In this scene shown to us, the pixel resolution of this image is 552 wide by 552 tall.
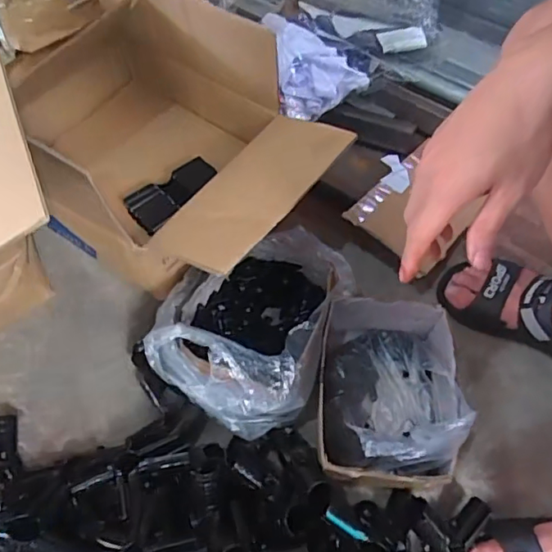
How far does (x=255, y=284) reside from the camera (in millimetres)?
742

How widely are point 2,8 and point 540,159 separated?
693 millimetres

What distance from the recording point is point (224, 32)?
2.195 ft

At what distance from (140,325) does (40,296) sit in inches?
5.55

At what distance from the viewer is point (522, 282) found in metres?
0.707

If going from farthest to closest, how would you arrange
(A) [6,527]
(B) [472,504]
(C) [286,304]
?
(C) [286,304] > (B) [472,504] > (A) [6,527]

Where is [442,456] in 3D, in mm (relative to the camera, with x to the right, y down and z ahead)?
(174, 188, 567)

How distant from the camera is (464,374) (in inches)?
27.73

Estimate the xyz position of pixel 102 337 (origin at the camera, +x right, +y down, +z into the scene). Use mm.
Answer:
(-235, 84, 739)

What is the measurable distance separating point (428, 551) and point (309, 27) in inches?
28.34

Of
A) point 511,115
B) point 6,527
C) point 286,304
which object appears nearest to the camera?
point 511,115

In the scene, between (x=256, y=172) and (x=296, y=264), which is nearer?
(x=256, y=172)

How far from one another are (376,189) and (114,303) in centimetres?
41.9

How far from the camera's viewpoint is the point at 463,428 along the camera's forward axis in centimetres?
56.4

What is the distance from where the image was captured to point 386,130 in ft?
2.893

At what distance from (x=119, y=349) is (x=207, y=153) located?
12.48 inches

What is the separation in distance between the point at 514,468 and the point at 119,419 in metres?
0.489

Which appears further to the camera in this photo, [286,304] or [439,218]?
[286,304]

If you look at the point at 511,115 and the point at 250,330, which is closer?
the point at 511,115

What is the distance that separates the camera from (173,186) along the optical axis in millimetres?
765

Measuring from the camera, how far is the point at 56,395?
704 millimetres

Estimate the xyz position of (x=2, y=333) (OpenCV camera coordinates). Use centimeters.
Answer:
(-37.1, 7.8, 73.6)

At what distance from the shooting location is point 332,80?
0.823 meters
